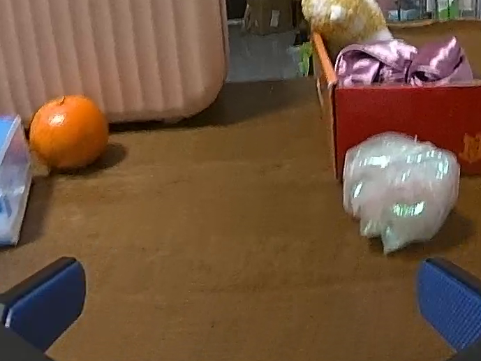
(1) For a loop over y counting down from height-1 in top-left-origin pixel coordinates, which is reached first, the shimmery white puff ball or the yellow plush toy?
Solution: the shimmery white puff ball
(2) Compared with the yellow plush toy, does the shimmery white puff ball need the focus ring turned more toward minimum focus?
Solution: yes
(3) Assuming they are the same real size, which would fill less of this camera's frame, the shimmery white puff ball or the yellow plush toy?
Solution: the yellow plush toy
